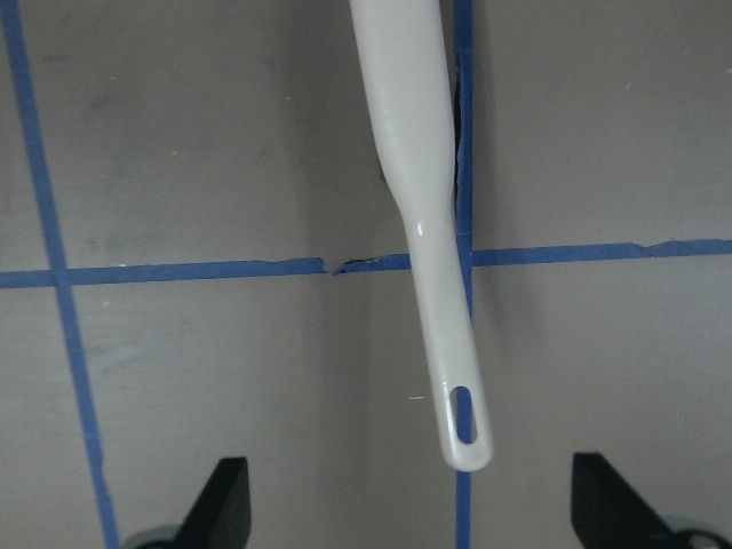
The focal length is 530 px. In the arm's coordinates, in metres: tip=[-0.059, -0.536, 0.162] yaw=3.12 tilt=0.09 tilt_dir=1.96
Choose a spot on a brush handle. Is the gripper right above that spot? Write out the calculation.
Brush handle: pixel (400, 40)
Going straight down, the gripper lands at: (378, 321)
Offset right in the image: about 0.008 m
Offset up in the image: about 0.146 m
Image right, in the arm's axes = (cos(yaw), sin(yaw)) = (cos(3.12), sin(3.12)) = (-1.000, 0.022)
Image up, in the arm's axes = (-sin(yaw), cos(yaw)) = (-0.022, -1.000)
Move = offset right * image right + offset up * image up = 0.008 * (-1.000, 0.022) + 0.146 * (-0.022, -1.000) = (-0.011, -0.146) m
Goal = tip + move = (-0.059, -0.536) + (-0.011, -0.146) = (-0.070, -0.682) m
Distance to move = sqrt((-0.011)^2 + (-0.146)^2) = 0.146 m
Lined up (within 0.02 m)? 0.146 >= 0.02, so no
